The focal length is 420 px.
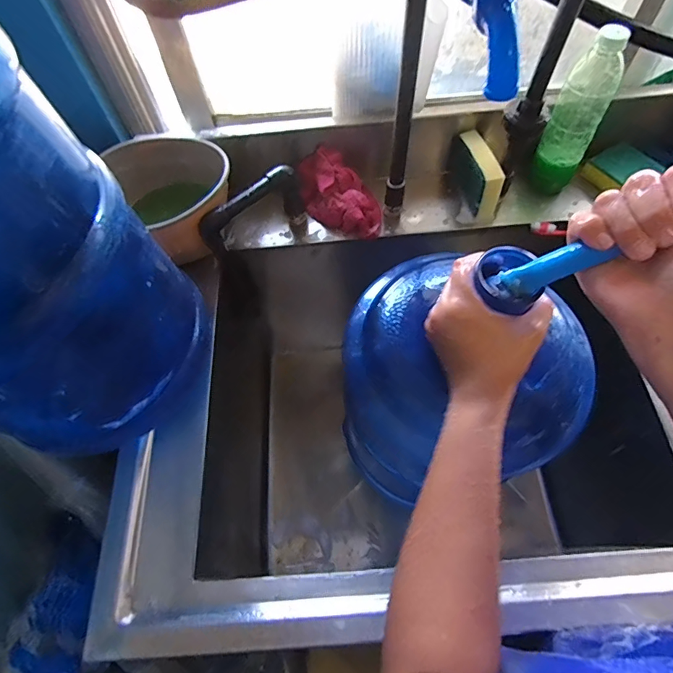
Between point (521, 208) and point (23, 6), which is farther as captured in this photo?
point (521, 208)

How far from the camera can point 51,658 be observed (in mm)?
484

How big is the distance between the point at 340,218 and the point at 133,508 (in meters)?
0.451

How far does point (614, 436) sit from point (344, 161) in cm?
62.4

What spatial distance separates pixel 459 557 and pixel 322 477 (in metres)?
0.523

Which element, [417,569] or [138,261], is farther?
[138,261]

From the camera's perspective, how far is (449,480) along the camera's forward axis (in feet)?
1.051

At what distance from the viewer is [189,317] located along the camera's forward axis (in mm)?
474

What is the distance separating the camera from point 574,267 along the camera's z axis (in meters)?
0.299

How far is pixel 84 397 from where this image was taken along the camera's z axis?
40.0 cm

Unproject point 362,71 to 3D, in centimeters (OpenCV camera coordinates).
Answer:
(3.4, -34.2, 54.7)

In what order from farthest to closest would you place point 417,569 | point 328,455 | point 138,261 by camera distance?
point 328,455 → point 138,261 → point 417,569

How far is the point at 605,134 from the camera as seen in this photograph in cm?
65.4

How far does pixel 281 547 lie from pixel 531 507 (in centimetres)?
44.9

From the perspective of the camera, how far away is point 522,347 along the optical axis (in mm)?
331

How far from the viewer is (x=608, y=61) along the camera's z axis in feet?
1.624

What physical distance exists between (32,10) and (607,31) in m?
0.633

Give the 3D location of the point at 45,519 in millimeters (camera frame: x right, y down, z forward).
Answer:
(-390, 245, 568)

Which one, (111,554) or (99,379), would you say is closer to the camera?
(99,379)

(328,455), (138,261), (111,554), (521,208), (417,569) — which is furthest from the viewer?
(328,455)

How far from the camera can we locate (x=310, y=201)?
25.04 inches

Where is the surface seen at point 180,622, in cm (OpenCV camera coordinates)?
(-15.1, 27.7, 41.0)

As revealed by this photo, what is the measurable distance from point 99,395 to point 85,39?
1.461ft
